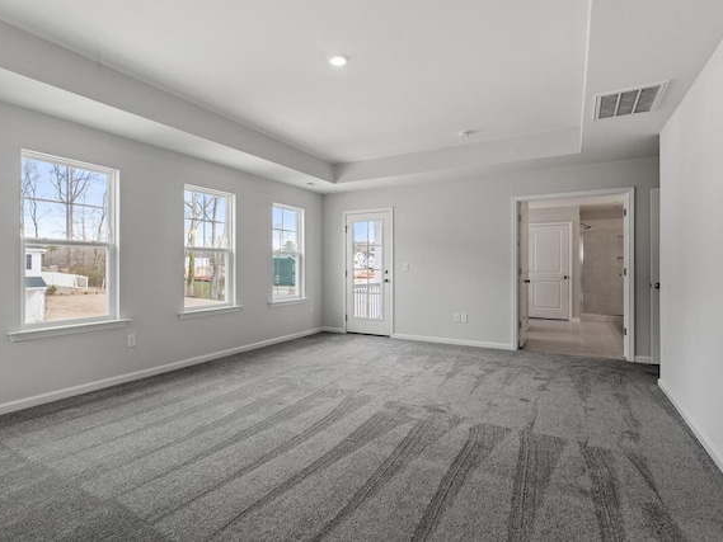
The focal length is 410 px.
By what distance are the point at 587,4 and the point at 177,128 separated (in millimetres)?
3252

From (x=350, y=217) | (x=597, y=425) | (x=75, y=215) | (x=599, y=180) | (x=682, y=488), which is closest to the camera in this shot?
(x=682, y=488)

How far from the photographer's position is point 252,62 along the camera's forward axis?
312 cm

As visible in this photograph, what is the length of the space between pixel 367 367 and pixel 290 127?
2844mm

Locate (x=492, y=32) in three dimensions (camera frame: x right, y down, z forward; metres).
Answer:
(0.87, -1.59, 2.75)

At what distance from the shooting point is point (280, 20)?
2588mm

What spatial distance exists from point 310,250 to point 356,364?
8.55 feet

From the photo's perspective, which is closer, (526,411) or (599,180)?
(526,411)

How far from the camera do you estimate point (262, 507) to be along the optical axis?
1.92m

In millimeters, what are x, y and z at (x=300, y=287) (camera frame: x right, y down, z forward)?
(-998, 268, 6589)

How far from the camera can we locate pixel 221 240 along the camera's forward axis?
5.10m

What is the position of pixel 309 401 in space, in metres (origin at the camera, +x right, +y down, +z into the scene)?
(-0.44, 1.10, 3.41)

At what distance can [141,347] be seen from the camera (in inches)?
160

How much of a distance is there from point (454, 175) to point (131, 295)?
4.28m

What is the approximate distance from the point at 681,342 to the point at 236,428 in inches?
134

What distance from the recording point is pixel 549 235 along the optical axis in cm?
881

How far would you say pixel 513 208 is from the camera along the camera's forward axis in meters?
5.58

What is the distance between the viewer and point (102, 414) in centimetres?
306

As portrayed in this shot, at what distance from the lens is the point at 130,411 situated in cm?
312

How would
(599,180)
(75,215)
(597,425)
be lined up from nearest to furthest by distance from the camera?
(597,425)
(75,215)
(599,180)

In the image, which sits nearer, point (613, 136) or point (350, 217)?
point (613, 136)

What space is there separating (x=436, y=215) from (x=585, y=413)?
3.51 m

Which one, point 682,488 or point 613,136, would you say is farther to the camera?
point 613,136
